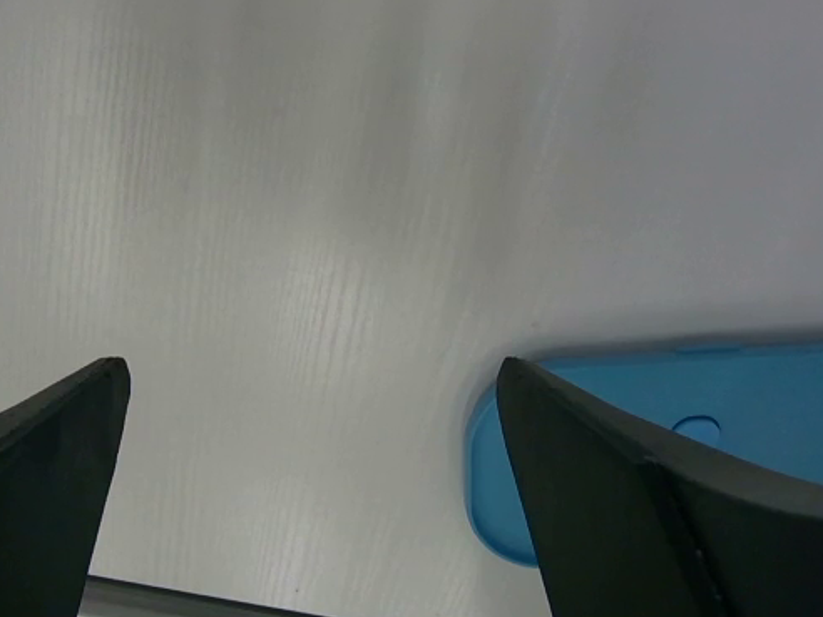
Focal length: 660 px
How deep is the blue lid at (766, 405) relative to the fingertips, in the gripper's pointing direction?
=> About 4.9 cm
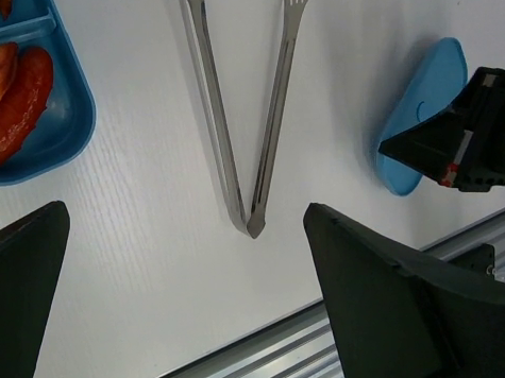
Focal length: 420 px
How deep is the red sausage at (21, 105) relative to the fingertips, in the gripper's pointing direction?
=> About 12.9 cm
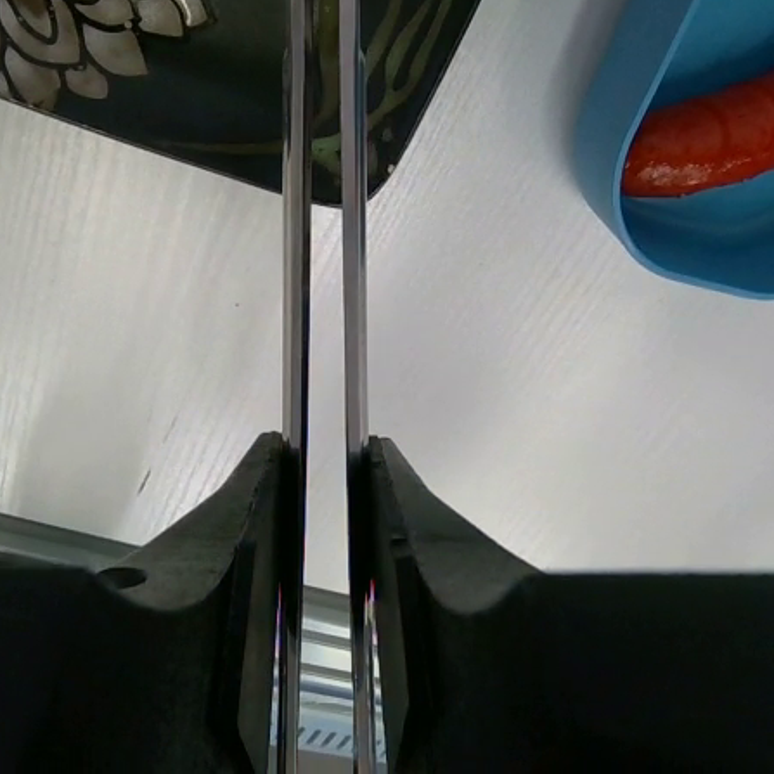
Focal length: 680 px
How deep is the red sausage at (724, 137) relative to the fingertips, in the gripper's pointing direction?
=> About 9.8 cm
